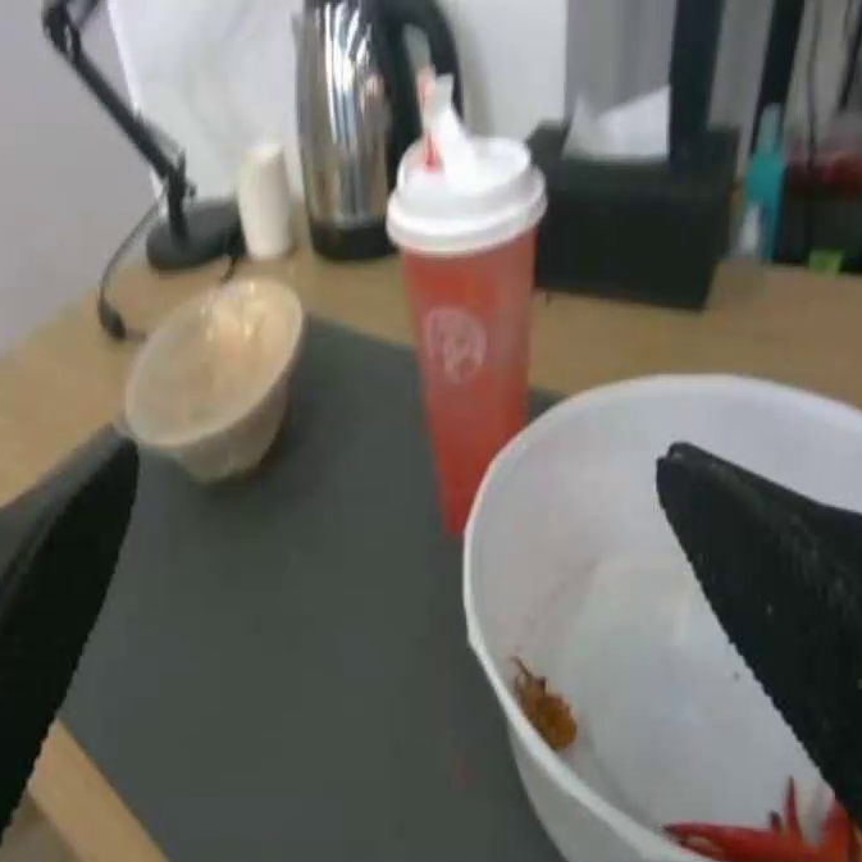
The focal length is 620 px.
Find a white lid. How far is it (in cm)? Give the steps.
Pixel: (439, 215)
Endpoints: (391, 196), (544, 196)
Apparent size = 544 - 391 = 153 px
Real size ≈ 9.3 cm
Depth = focal length × real size / apparent size = 620 × 9.3 / 153 = 37.7 cm
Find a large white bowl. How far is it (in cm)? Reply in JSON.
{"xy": [580, 587], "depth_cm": 42.3}
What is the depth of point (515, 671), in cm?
37.7
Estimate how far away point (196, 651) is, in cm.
42.9
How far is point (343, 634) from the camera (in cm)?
42.3
